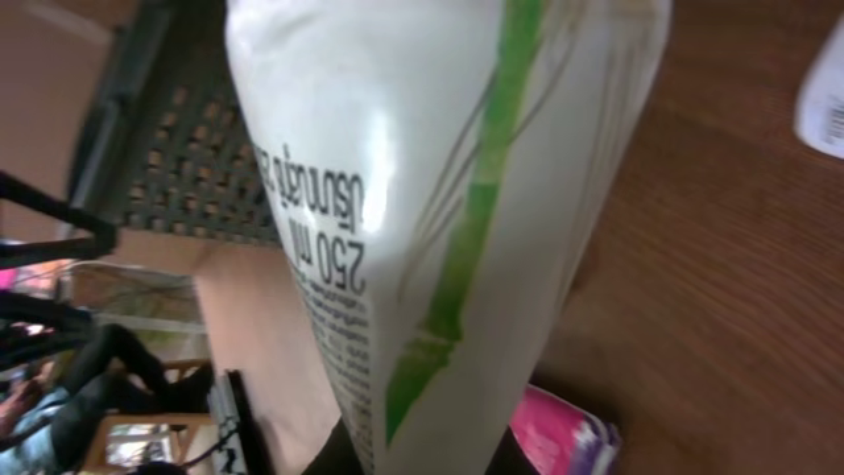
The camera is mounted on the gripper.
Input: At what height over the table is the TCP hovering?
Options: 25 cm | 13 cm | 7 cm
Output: 25 cm
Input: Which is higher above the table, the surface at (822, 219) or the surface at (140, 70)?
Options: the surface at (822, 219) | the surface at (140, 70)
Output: the surface at (140, 70)
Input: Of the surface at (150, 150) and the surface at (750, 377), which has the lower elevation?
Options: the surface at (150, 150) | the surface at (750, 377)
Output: the surface at (750, 377)
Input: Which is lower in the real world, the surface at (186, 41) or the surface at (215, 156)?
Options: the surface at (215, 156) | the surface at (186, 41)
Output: the surface at (215, 156)
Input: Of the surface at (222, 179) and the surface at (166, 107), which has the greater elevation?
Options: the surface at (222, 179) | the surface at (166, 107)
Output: the surface at (166, 107)
